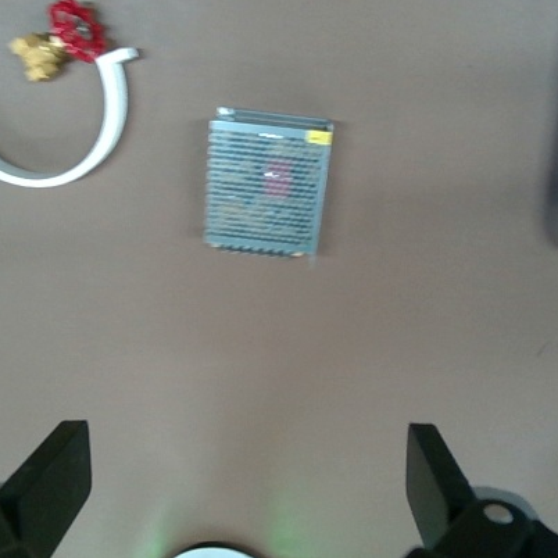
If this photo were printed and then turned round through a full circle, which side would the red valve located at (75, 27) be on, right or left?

left

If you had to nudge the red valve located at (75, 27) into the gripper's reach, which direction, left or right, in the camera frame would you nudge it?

right

